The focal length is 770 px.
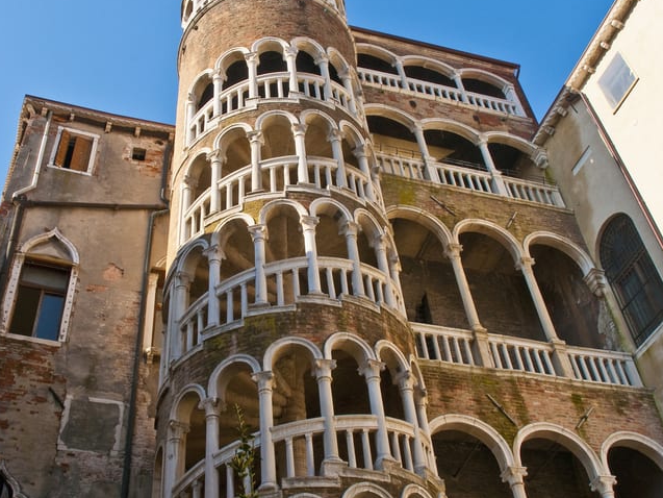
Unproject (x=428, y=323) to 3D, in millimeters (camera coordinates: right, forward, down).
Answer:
(2153, 17504, 1667)

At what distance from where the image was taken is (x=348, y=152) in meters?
17.7

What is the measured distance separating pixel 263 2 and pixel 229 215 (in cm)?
736

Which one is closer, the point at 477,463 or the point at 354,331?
the point at 354,331

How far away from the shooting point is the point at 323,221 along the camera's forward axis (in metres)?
15.9

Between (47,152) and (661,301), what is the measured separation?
49.2 ft

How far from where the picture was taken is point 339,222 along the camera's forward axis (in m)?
15.0

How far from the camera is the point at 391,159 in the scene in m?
19.2

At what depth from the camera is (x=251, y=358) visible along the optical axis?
40.5ft

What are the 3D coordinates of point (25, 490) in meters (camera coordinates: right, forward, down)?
(-5.44, 13.39, 4.29)

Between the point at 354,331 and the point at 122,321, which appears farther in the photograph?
the point at 122,321

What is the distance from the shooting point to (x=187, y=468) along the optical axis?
13.9 meters

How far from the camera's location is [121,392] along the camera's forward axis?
15.5 metres

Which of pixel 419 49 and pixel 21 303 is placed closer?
pixel 21 303

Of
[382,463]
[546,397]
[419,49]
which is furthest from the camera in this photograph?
[419,49]

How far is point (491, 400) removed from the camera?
14.6 metres

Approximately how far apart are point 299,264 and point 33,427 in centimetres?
598

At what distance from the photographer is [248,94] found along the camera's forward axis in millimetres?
17523

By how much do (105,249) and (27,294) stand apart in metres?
2.11

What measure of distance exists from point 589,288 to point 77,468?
11.9 meters

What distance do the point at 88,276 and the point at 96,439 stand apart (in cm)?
416

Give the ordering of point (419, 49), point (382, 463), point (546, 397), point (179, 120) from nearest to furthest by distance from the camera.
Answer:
point (382, 463)
point (546, 397)
point (179, 120)
point (419, 49)

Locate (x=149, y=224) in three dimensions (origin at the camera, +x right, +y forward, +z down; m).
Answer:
(-4.50, 18.78, -0.60)
